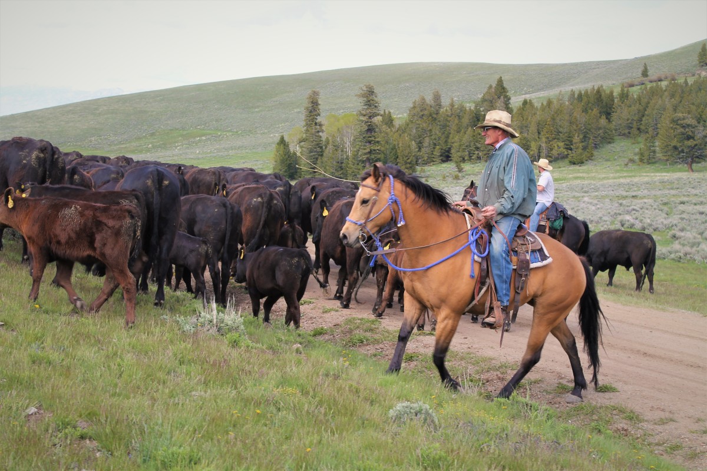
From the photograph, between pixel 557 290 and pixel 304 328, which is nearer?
pixel 557 290

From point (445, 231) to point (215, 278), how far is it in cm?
670

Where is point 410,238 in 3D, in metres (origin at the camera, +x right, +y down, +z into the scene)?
(0.67, 0.03, 7.25)

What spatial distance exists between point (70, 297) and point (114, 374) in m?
3.12

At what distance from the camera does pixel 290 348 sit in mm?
8148

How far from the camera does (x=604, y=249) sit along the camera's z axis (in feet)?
63.1

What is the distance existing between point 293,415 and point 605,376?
599cm

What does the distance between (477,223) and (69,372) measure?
4.55m

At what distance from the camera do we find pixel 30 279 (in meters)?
10.0

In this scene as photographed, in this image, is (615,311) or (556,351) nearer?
(556,351)

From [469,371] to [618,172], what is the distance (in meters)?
61.3

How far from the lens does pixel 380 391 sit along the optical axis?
20.5 feet

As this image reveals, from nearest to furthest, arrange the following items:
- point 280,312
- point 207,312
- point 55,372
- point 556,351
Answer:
point 55,372 → point 207,312 → point 556,351 → point 280,312

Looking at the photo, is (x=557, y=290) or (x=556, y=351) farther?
(x=556, y=351)

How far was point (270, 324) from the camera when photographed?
34.6ft

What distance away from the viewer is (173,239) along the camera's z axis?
10883 millimetres

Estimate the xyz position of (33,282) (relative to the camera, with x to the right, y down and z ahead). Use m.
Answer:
(-4.27, 0.63, 8.26)

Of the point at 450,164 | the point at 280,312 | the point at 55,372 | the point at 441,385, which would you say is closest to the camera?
the point at 55,372

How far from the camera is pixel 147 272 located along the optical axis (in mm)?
10891

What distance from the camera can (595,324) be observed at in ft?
28.1

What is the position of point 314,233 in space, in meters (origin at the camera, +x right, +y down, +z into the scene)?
(-1.10, -0.06, 17.59)

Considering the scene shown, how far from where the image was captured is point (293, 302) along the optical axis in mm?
10836

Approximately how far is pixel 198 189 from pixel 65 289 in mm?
13677
